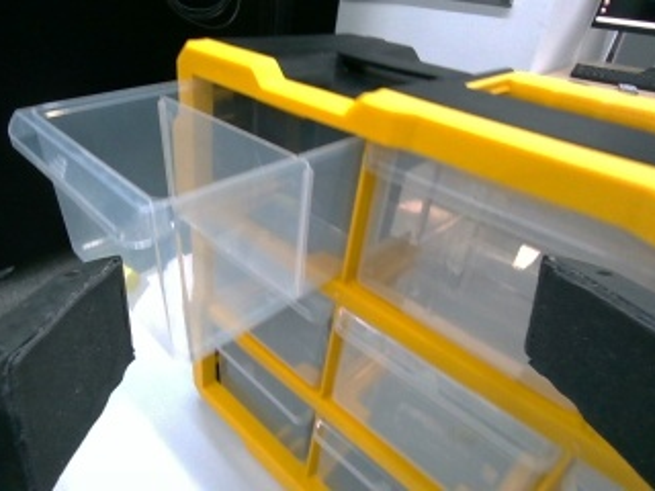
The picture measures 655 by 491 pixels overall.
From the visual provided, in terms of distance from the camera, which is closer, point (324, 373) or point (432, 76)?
point (432, 76)

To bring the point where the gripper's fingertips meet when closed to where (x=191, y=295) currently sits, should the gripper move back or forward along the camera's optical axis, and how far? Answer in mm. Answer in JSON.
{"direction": "forward", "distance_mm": 50}

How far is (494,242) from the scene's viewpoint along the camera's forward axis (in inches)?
7.00

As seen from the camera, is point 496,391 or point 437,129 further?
point 496,391

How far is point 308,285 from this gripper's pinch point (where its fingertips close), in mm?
111

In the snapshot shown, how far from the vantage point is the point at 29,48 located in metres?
1.018

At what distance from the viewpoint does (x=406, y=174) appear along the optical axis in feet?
0.611

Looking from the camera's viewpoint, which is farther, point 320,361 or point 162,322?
point 320,361

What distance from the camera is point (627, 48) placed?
5.563 feet

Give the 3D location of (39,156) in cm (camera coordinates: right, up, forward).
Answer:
(-11.7, 3.6, 17.1)

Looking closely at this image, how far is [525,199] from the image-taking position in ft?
0.531

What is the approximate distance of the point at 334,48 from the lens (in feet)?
0.870

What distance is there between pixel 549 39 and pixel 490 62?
0.151 meters

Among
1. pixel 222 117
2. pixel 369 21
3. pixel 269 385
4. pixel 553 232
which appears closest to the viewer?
pixel 553 232

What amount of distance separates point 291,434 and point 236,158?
0.230m

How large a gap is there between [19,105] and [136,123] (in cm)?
111.0

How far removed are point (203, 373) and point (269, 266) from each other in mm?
235

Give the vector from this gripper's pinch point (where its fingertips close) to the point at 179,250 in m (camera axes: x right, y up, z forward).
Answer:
(-0.049, 0.005, 0.034)

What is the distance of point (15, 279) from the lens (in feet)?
4.359

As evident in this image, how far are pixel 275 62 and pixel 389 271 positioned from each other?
0.387ft

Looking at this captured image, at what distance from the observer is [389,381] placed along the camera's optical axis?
24.6 cm

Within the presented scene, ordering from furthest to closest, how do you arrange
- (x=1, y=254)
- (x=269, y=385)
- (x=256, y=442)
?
(x=1, y=254) → (x=256, y=442) → (x=269, y=385)

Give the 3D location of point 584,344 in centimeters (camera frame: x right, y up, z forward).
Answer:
(4.6, -1.8, 8.4)

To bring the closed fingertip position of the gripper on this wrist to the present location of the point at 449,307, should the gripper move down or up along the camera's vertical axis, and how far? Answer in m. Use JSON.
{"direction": "down", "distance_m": 0.022}

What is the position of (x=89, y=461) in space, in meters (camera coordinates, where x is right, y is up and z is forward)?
(-0.195, -0.177, 0.346)

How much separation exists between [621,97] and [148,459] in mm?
409

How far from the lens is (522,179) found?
155 millimetres
